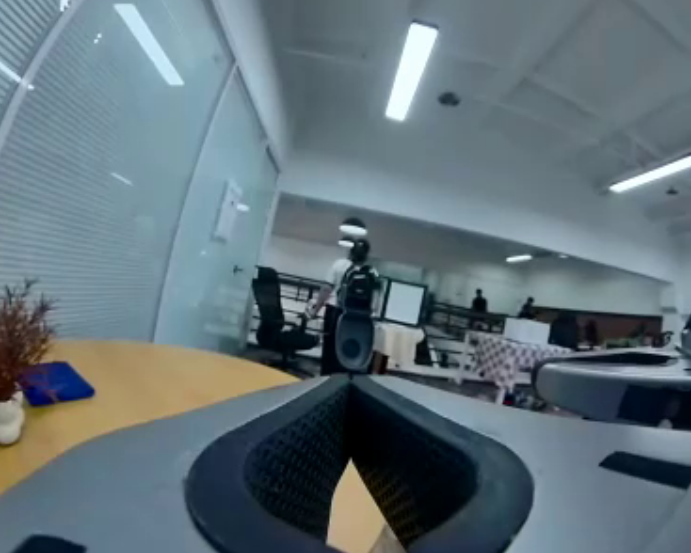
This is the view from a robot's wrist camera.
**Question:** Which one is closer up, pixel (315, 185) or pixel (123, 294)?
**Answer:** Pixel (123, 294)

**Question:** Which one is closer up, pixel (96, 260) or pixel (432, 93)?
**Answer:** Pixel (96, 260)

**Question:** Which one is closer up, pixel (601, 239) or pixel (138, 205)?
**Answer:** Pixel (138, 205)

